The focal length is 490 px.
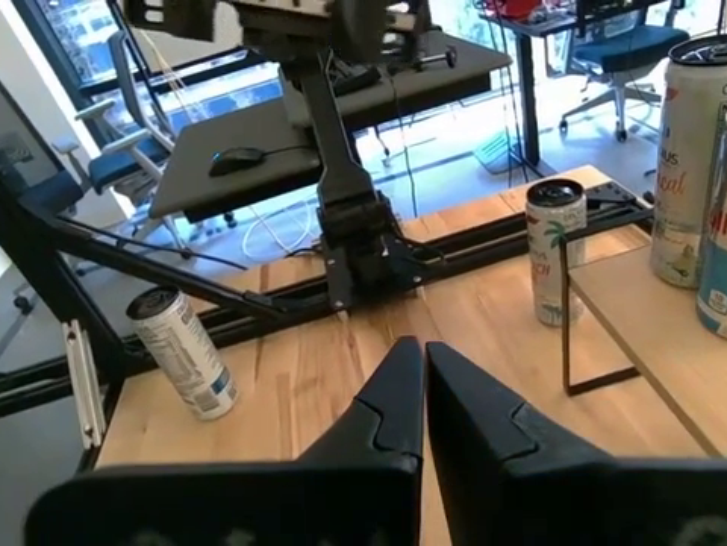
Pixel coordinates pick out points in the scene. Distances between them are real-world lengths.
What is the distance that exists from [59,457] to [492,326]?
584 millimetres

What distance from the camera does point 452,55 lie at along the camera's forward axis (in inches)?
38.04

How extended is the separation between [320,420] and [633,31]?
305.0 cm

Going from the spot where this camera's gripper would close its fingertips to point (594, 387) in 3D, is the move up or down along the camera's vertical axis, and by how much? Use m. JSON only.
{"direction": "down", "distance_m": 0.092}

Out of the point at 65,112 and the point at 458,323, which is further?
the point at 65,112

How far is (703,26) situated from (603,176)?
265.7 cm

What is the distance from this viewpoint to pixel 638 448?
0.405m

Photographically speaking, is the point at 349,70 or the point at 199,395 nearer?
the point at 199,395

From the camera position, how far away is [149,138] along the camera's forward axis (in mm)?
2757

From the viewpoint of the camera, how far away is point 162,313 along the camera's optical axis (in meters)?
0.483

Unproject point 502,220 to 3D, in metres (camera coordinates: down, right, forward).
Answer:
(-0.077, 0.205, 0.714)

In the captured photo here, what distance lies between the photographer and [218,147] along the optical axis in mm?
1214

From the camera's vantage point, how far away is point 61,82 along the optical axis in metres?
3.148

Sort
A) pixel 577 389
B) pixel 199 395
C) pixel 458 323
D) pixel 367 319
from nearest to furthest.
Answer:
pixel 577 389
pixel 199 395
pixel 458 323
pixel 367 319

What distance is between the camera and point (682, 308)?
0.324m

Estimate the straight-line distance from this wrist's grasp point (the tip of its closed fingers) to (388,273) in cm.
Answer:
54.3

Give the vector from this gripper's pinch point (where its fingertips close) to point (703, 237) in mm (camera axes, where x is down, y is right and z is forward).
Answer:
(-41, 204, 196)

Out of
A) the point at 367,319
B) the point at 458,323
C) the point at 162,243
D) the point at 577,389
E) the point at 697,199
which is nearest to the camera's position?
the point at 697,199

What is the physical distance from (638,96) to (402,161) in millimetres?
1439

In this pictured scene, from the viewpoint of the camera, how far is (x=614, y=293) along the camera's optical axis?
353 mm

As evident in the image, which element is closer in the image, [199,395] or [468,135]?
[199,395]

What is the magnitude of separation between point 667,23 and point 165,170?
285.1 centimetres

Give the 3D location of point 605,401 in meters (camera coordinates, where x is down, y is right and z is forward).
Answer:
(0.121, 0.228, 0.451)

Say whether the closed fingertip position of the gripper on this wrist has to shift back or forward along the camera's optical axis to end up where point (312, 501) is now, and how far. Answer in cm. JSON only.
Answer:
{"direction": "back", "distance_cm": 7.4}

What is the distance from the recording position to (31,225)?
545mm

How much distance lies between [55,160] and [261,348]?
2791 mm

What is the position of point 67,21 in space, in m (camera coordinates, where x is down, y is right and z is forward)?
(-1.550, -1.828, 3.092)
